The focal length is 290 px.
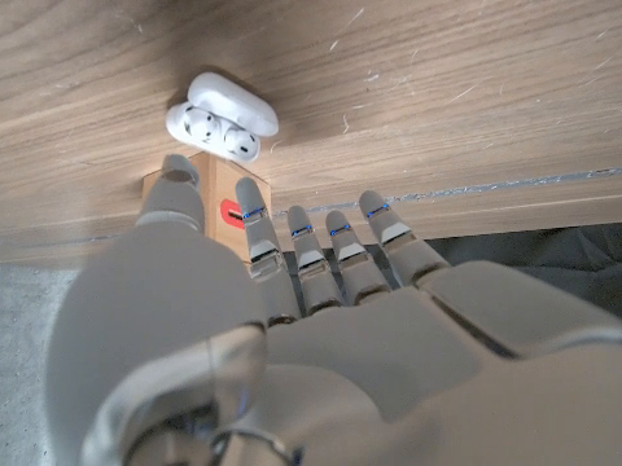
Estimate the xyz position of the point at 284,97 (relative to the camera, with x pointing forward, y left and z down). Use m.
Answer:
(0.179, 0.018, -0.076)

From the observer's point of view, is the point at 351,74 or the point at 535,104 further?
the point at 535,104

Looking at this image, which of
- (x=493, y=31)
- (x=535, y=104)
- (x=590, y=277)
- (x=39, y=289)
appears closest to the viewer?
(x=493, y=31)

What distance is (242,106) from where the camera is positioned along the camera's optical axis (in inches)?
6.38

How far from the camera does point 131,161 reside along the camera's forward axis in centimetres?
22.6

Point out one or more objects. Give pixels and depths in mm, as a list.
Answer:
- tan wooden block (227, 194): 231 mm
- open white case (220, 115): 164 mm

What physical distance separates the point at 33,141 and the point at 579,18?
1.082 feet

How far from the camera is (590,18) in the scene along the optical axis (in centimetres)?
15.8

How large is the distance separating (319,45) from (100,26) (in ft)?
0.34

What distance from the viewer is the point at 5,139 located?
0.588 feet

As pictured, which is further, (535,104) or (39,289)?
(39,289)

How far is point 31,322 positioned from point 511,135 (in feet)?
3.23

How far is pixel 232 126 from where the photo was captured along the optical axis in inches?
6.77

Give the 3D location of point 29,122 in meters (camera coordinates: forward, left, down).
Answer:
(0.168, 0.188, -0.068)

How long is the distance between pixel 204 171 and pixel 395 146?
0.16m

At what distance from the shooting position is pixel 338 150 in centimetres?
24.7

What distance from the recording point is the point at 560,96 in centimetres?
21.3

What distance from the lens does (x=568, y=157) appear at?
304mm
